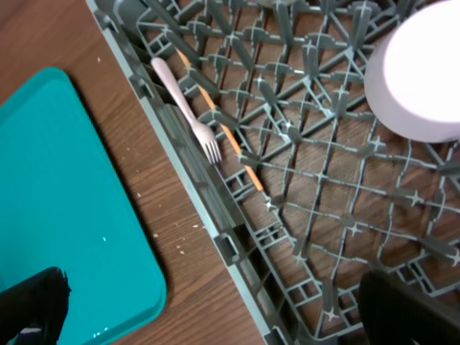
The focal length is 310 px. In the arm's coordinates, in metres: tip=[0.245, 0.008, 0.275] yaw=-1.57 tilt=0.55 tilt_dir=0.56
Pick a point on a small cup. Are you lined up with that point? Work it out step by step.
Small cup: pixel (444, 71)
Where the gripper would land: (289, 209)
Error right in the image ≈ 0.122 m
Error up in the image ≈ 0.116 m
Image right, in the arm's axes = (cos(yaw), sin(yaw)) = (cos(-1.57), sin(-1.57)) = (0.001, -1.000)
Image up, in the arm's axes = (-sin(yaw), cos(yaw)) = (1.000, 0.001)
Move = error right × image right + error up × image up = 0.122 × (0.001, -1.000) + 0.116 × (1.000, 0.001) = (0.116, -0.122) m
Target = tip + move = (0.245, 0.008) + (0.116, -0.122) = (0.361, -0.114) m
Length of the move = √(0.116² + (-0.122)²) = 0.168 m
Lined up (within 0.02 m)? 0.168 ≥ 0.02, so no
